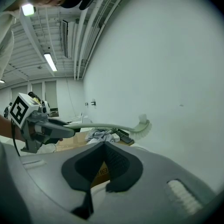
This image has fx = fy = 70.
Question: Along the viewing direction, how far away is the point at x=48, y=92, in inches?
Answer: 103.3 inches

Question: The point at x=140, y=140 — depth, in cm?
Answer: 58.8 centimetres

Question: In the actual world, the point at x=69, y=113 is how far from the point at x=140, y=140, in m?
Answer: 3.690 metres

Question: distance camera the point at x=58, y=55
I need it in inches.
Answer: 54.9 inches

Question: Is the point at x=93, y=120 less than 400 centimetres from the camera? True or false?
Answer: true

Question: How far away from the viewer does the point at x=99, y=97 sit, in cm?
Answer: 138.8 centimetres

